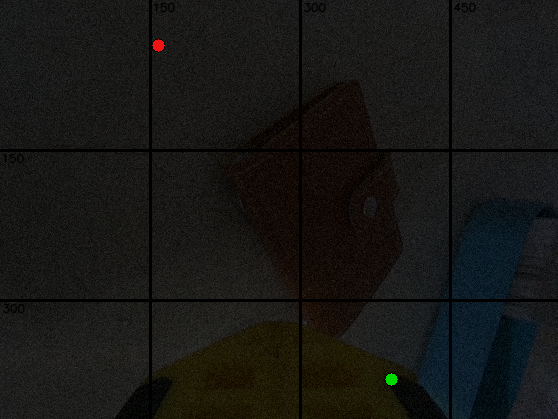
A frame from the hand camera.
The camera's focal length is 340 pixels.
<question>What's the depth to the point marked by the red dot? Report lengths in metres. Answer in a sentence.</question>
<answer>The point marked by the red dot is at a depth of 0.114 metres.</answer>
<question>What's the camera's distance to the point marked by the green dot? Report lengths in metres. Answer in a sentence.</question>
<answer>The depth of the point marked by the green dot is 0.062 metres.</answer>
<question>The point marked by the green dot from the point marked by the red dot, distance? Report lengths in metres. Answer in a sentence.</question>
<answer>distance from the point marked by the green dot to the point marked by the red dot is roughly 0.117 metres</answer>
